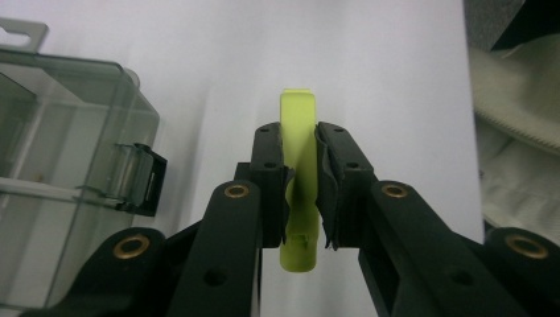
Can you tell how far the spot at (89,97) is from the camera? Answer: ~13.4 centimeters
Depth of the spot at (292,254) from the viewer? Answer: ~9.1 centimeters
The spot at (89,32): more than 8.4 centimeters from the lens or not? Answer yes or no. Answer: yes
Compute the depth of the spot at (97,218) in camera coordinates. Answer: ~9.6 centimeters
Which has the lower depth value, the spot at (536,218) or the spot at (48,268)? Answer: the spot at (48,268)
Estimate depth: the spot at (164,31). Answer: ~15.7 centimeters
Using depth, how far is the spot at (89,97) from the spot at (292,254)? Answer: ~11.9 centimeters
